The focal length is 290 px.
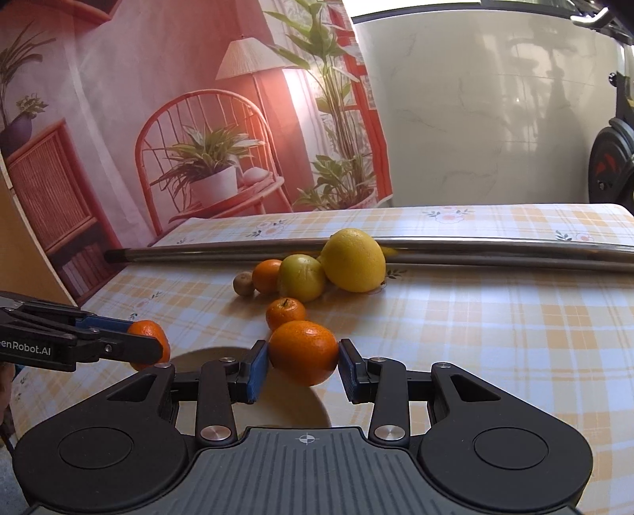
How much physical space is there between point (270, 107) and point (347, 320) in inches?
30.42

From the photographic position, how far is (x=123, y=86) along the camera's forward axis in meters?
0.533

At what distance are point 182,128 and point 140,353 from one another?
0.707 metres

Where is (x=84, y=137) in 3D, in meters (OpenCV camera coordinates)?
(-0.541, -0.347, 0.524)

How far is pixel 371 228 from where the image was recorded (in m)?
0.378

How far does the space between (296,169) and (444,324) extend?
809mm

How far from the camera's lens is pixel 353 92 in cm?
91.5

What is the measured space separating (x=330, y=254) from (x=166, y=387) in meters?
0.201

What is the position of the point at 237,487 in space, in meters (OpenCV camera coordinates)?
(-0.012, 0.037, 0.042)

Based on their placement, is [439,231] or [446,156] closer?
[439,231]

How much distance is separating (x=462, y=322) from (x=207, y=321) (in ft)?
0.810

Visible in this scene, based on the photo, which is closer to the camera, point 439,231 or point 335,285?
point 335,285

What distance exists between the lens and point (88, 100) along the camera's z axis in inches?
19.34

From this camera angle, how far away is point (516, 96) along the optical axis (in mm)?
800

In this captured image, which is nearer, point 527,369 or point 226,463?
point 226,463

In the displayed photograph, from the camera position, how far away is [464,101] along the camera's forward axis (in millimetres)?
926

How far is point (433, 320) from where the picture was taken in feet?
0.718

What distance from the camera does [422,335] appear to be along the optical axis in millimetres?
211

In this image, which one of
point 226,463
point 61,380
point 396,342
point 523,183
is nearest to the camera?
point 226,463

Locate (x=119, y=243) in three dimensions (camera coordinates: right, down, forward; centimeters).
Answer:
(-48.3, -9.1, 67.1)

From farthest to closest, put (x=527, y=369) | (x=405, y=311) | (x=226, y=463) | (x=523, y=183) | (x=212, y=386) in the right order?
(x=523, y=183), (x=405, y=311), (x=527, y=369), (x=212, y=386), (x=226, y=463)

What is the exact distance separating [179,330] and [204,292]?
68 millimetres

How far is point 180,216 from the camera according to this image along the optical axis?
759 mm
